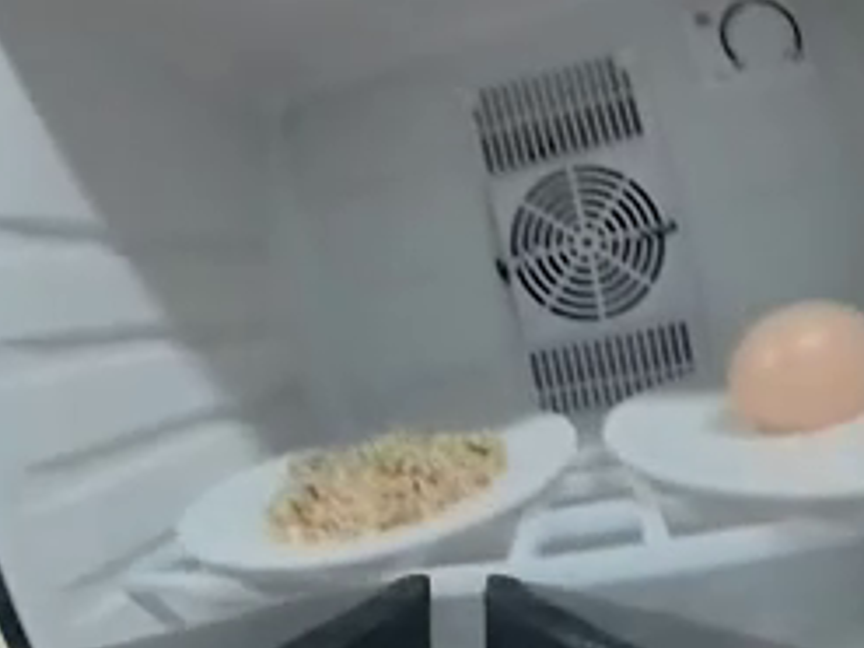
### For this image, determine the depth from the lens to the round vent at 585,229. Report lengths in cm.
27.4 cm

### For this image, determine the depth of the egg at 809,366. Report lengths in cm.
15.1 cm

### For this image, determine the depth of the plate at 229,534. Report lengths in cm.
15.8 cm

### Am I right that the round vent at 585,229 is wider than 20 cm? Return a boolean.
false

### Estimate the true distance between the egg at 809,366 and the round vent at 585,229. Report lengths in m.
0.146 m

